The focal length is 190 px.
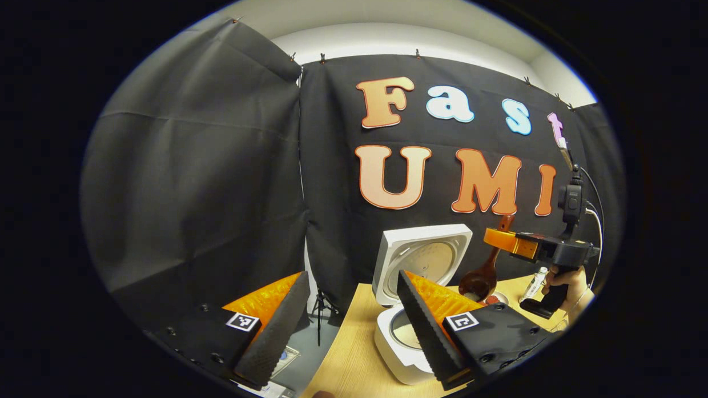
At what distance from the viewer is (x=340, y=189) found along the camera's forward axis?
2.751 ft

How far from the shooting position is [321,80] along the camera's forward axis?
77.9 centimetres

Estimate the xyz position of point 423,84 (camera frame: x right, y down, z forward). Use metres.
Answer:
(0.329, -0.611, 0.651)

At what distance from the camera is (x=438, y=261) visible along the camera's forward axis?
1.091ft

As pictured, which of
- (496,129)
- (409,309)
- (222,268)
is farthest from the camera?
(496,129)

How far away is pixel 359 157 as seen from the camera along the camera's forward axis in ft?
2.54

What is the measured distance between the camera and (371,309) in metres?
0.54

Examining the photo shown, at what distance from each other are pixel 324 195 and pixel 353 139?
0.32m

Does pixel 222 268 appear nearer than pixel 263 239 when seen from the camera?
Yes

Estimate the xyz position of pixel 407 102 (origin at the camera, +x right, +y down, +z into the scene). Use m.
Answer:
(0.243, -0.488, 0.683)

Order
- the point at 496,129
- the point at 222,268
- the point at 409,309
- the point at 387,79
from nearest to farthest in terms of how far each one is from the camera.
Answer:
the point at 409,309
the point at 222,268
the point at 496,129
the point at 387,79

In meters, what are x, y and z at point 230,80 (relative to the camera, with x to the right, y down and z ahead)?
(-0.426, -0.469, 0.386)

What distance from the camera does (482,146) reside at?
0.62 meters

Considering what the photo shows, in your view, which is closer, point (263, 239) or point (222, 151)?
point (222, 151)

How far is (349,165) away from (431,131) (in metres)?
0.41

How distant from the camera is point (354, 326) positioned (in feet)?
1.46

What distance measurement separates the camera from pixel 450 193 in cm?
68.0

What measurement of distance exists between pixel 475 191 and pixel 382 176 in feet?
1.37

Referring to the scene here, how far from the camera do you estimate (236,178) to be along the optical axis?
18.90 inches

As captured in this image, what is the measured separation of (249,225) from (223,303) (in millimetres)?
328

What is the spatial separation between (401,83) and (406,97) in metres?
0.10

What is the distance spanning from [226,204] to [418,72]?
40.18 inches

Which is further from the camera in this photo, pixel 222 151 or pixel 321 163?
pixel 321 163
